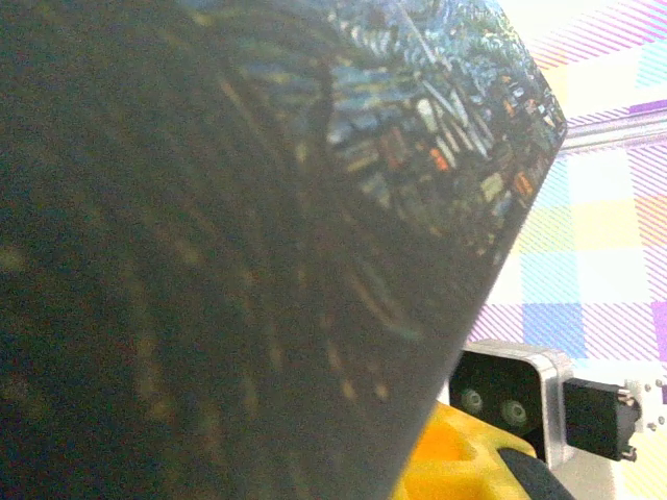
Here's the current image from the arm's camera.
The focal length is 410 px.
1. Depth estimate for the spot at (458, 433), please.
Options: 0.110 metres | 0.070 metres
0.070 metres
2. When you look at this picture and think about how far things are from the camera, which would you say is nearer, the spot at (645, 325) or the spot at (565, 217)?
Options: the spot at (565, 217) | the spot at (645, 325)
the spot at (645, 325)
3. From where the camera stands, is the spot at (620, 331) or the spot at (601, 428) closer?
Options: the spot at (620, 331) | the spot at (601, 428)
the spot at (601, 428)
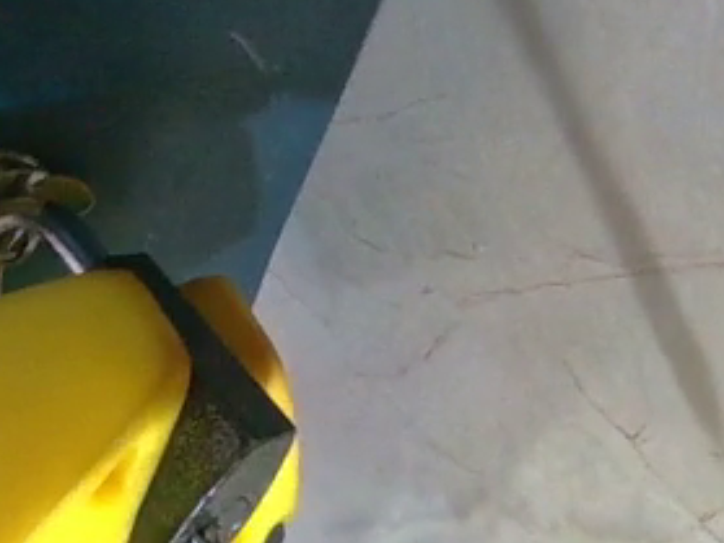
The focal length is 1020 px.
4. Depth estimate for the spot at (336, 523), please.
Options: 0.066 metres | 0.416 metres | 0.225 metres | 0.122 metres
0.225 metres
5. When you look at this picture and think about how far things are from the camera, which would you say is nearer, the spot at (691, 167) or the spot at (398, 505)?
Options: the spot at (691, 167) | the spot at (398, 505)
the spot at (691, 167)
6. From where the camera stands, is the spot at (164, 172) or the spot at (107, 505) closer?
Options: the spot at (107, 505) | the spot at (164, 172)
the spot at (107, 505)
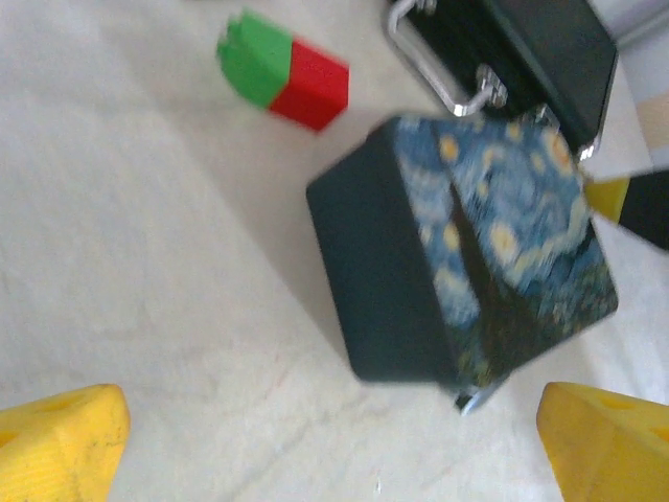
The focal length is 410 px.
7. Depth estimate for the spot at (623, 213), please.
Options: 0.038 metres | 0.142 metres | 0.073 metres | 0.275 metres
0.275 metres
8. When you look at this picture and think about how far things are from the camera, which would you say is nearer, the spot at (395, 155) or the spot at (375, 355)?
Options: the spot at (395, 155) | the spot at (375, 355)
the spot at (395, 155)
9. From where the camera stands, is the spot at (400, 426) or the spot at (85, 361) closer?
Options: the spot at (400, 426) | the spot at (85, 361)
the spot at (85, 361)
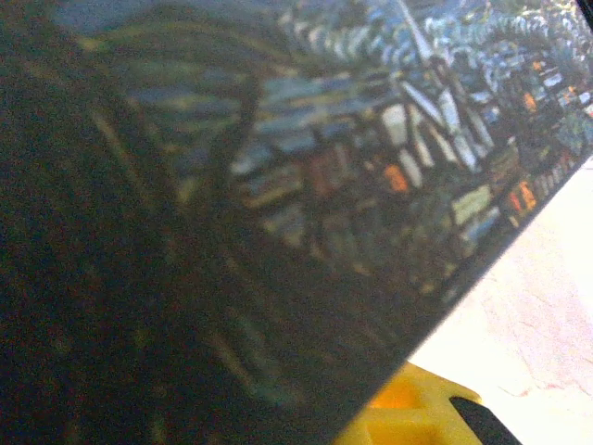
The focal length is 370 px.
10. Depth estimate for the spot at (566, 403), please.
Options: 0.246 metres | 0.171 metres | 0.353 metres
0.171 metres
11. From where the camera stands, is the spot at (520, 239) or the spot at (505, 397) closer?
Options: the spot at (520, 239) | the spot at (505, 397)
the spot at (505, 397)
